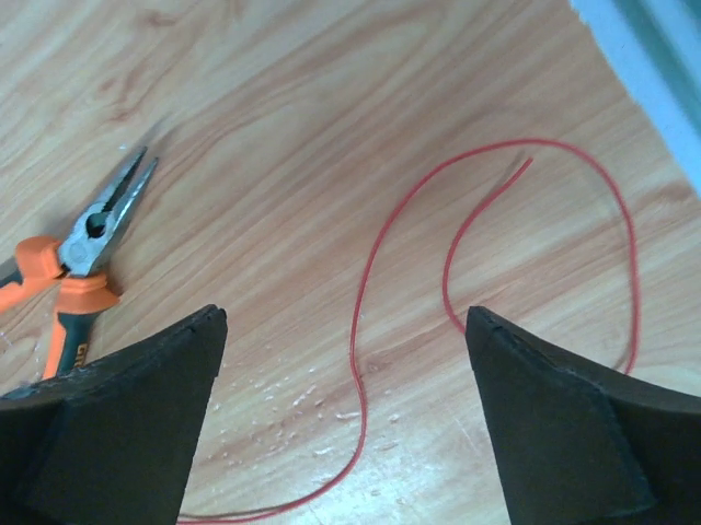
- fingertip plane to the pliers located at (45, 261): 4.1 cm
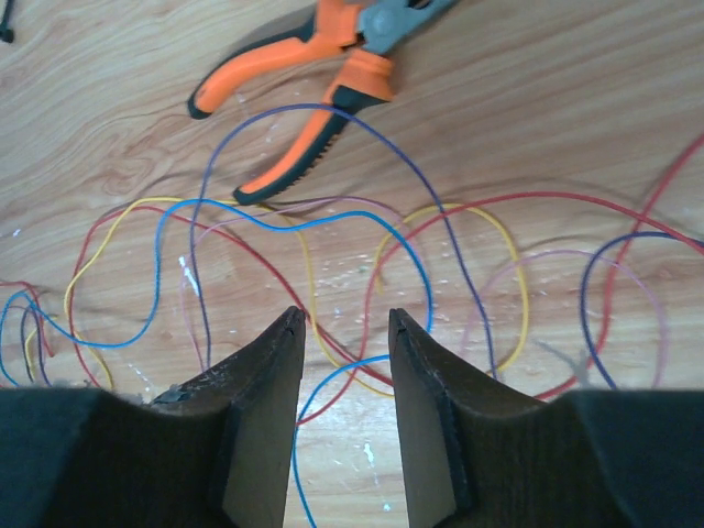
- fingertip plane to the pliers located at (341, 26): 9.4 cm
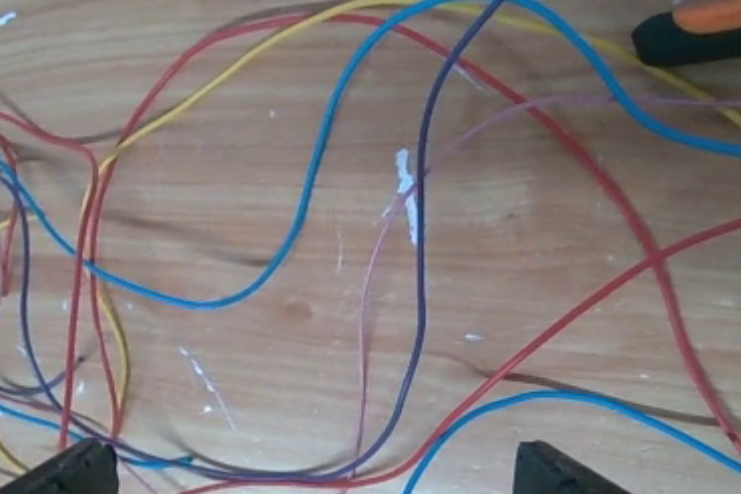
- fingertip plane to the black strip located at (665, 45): 7.3 cm
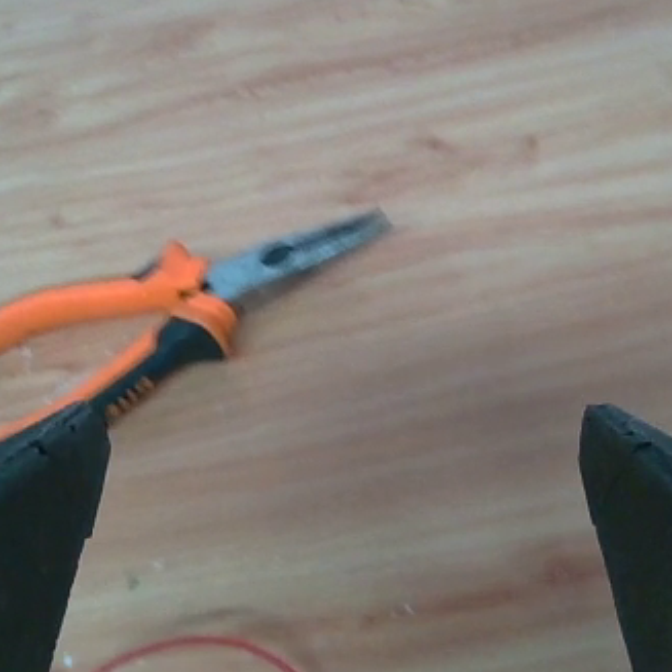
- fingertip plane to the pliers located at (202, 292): 10.5 cm
